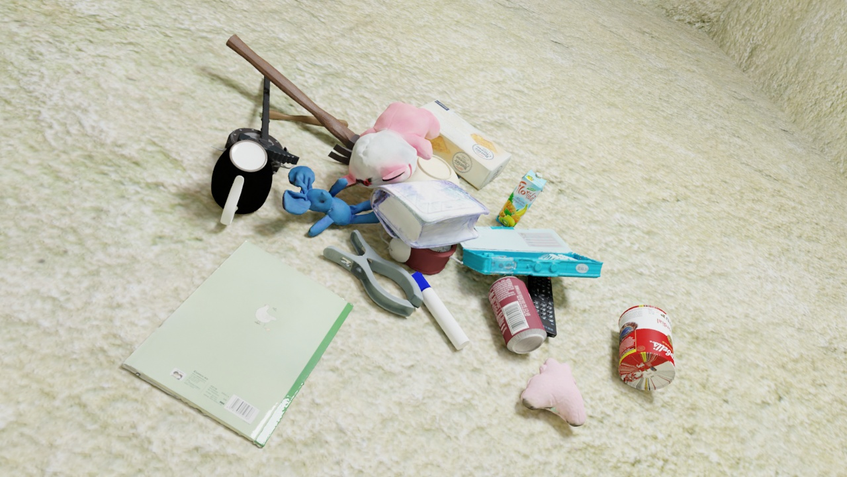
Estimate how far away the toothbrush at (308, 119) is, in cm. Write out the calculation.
Opposite edges: (269, 114), (348, 125)
Real size across the line of sight ≈ 14.8 cm
Apparent size = √((348 - 269)² + (125 - 114)²) = 80 px
Focal length ≈ 610 px
Distance = focal length · real size / apparent size = 610 · 14.8 / 80 = 112.8 cm
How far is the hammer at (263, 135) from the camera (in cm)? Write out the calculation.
Opposite edges: (264, 79), (296, 164)
Real size across the line of sight ≈ 15.8 cm
Apparent size = √((296 - 264)² + (164 - 79)²) = 91 px
Distance = focal length · real size / apparent size = 610 · 15.8 / 91 = 105.9 cm
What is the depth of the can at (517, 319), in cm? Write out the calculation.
Opposite edges: (499, 278), (531, 351)
Real size across the line of sight ≈ 12.5 cm
Apparent size = √((531 - 499)² + (351 - 278)²) = 80 px
Distance = focal length · real size / apparent size = 610 · 12.5 / 80 = 95.3 cm
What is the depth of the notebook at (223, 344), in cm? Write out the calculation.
Opposite edges: (284, 262), (192, 406)
Real size across the line of sight ≈ 21.5 cm
Apparent size = √((284 - 192)² + (406 - 262)²) = 171 px
Distance = focal length · real size / apparent size = 610 · 21.5 / 171 = 76.7 cm
